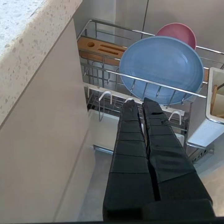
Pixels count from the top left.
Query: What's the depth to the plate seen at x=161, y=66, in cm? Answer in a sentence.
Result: The plate seen at x=161, y=66 sits 46.9 cm from the camera.
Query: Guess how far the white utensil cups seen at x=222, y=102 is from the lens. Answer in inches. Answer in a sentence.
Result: The distance from the camera to the white utensil cups seen at x=222, y=102 is 18.1 in.
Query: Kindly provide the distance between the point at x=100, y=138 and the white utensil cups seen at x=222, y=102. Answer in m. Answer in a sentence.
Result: The 3D distance between the point at x=100, y=138 and the white utensil cups seen at x=222, y=102 comes to 0.506 m.
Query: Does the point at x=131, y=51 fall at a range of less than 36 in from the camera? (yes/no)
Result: Yes.
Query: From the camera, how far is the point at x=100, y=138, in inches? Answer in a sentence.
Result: The point at x=100, y=138 sits 33.2 in from the camera.
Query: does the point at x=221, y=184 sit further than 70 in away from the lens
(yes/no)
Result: No.
